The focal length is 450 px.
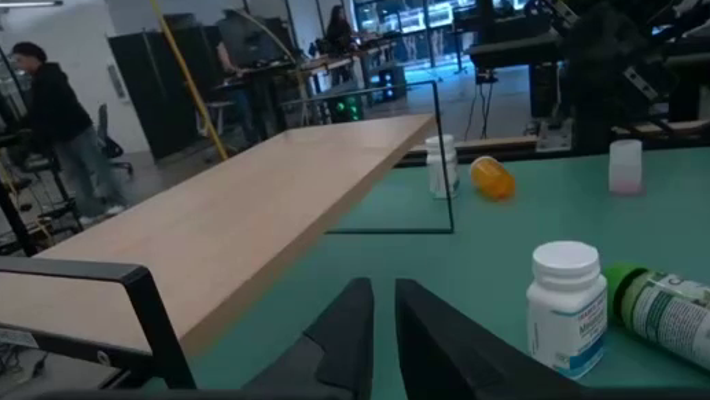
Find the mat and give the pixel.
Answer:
(379, 331)

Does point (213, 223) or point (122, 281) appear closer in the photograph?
point (122, 281)

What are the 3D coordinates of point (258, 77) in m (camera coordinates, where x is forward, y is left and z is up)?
(4.133, 0.889, 1.121)

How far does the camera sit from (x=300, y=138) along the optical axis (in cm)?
51.1

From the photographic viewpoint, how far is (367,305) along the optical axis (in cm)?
8.8

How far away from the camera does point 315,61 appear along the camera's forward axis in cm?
421.8

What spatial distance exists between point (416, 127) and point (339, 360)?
15.61 inches

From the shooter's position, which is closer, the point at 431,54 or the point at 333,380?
the point at 333,380

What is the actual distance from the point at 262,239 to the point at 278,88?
4178 millimetres

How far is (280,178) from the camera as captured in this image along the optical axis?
1.195 ft

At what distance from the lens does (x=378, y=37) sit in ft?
13.382

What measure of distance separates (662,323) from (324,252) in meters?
0.362

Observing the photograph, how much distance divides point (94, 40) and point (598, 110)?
15.569 ft

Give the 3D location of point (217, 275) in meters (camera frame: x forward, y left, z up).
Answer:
(0.216, 0.068, -0.037)

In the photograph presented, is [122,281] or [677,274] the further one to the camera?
[677,274]

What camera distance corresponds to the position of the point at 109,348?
175mm

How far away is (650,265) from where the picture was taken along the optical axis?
0.399m

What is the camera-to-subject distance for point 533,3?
1.682 feet
